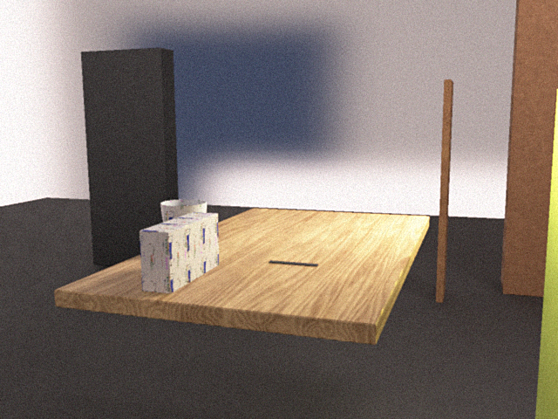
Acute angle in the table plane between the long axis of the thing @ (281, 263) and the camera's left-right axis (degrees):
19°
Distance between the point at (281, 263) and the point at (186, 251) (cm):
21.2 cm
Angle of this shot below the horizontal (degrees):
9°
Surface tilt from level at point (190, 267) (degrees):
90°
